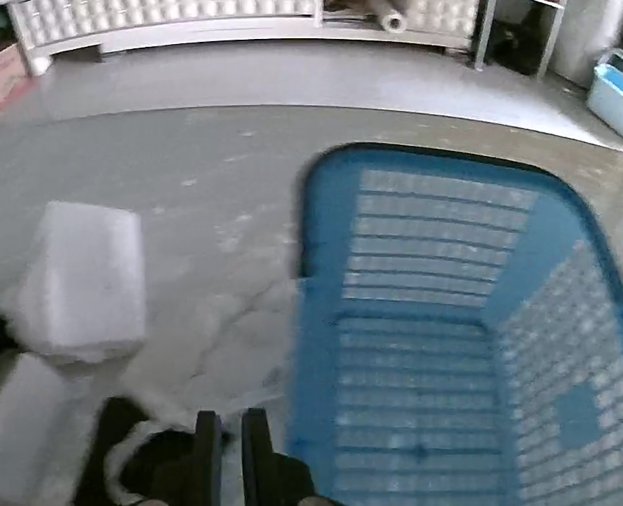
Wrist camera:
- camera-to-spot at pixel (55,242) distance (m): 0.29
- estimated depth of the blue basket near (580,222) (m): 0.21
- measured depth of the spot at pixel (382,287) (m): 0.31
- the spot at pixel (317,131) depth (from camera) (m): 0.46
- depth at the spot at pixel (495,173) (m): 0.24
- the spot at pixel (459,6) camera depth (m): 1.40
